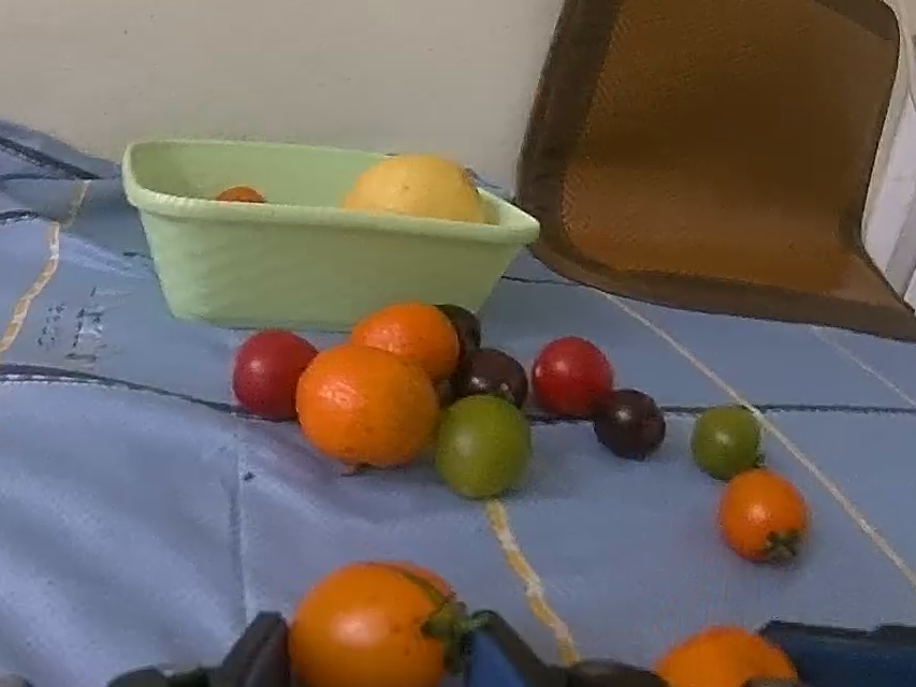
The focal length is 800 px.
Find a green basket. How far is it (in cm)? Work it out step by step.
Position in the image: (316, 246)
Edge pixels: (144, 231), (528, 244)
Apparent size = sqrt((528 - 144)**2 + (244 - 231)**2) = 384 px
True size ~ 15.1 cm
Depth = focal length * true size / apparent size = 800 * 15.1 / 384 = 31.5 cm
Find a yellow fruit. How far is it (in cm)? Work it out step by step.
Position in the image: (415, 189)
Edge pixels: (354, 182), (480, 192)
Apparent size = sqrt((480 - 354)**2 + (192 - 182)**2) = 126 px
True size ~ 5.6 cm
Depth = focal length * true size / apparent size = 800 * 5.6 / 126 = 35.6 cm
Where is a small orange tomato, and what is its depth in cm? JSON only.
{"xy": [761, 514], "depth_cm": 22.2}
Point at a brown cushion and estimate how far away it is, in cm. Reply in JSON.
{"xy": [713, 117], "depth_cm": 52.6}
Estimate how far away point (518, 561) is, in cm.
21.2
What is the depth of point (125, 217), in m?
0.411
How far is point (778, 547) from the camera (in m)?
0.220
